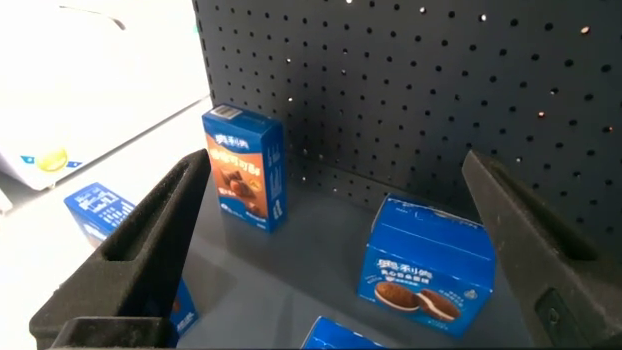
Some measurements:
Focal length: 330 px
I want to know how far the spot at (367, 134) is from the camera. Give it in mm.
407 mm
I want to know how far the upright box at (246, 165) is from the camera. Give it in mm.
370 mm
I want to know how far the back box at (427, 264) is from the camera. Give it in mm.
289 mm
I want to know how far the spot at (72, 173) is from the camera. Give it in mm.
1898 mm
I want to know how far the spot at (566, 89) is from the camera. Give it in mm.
283 mm
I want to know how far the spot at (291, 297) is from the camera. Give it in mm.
360 mm
